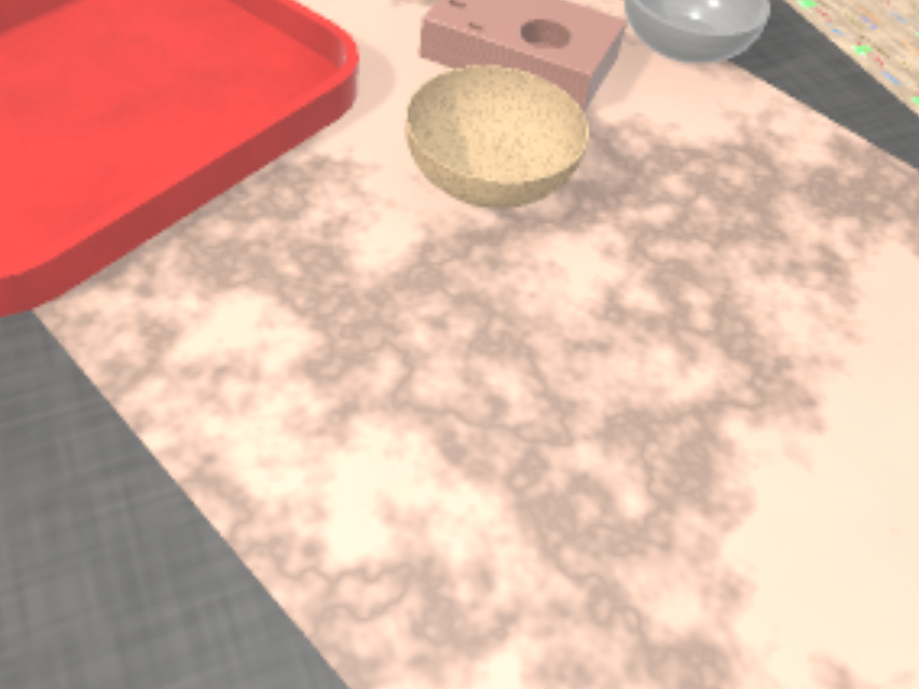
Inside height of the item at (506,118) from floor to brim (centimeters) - 3.7 cm
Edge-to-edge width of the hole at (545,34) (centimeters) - 3.2 cm
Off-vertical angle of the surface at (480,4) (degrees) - 90 degrees
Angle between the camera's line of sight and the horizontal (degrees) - 51 degrees
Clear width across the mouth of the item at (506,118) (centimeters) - 9.5 cm
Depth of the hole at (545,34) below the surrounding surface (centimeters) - 1.7 cm
